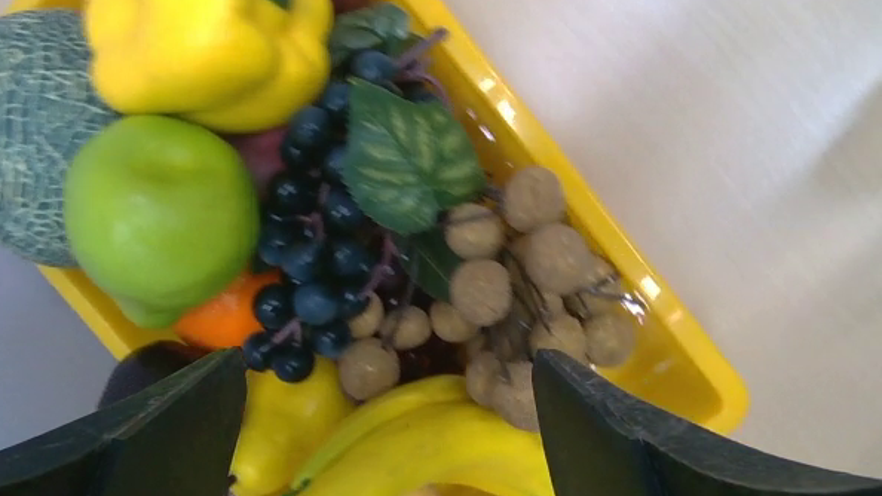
Operator: Report the distance the orange lies ahead of the fingertips along the gripper's heading. Report lengths in meters. Just the number.
Robot: 0.080
Operator: Do you see a yellow pepper anywhere? True or false?
Robot: True
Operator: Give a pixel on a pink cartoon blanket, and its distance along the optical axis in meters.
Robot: No pink cartoon blanket in view
